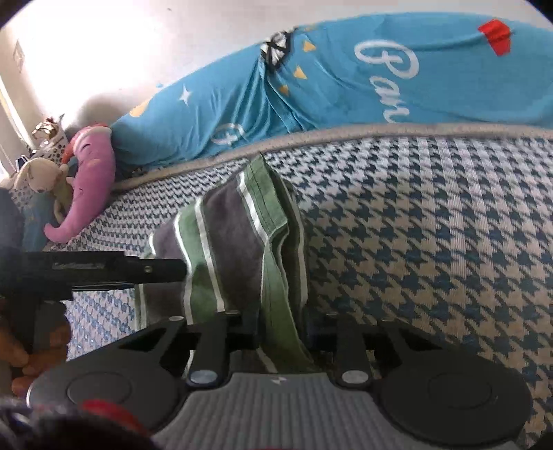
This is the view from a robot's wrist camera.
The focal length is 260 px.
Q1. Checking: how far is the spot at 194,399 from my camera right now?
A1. 0.05 m from the camera.

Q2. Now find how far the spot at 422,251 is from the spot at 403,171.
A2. That's roughly 0.10 m.

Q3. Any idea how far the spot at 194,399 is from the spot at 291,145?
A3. I'd say 0.36 m.

